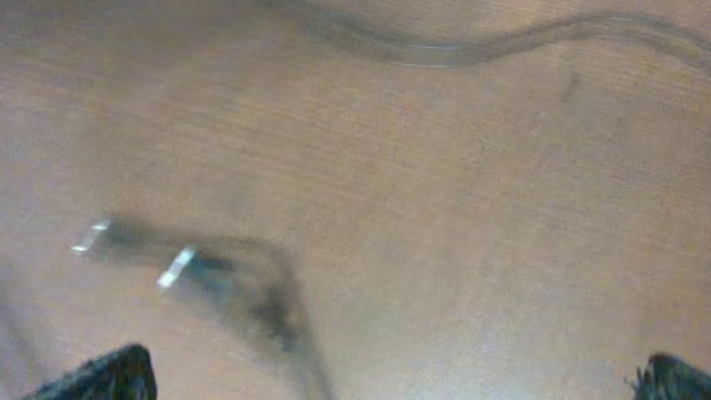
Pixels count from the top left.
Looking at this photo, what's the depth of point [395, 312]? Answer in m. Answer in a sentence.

That's 0.253 m.

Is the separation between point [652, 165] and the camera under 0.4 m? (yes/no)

Yes

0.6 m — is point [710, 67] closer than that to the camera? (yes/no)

Yes

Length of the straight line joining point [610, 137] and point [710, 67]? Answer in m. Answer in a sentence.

My estimate is 0.071 m.

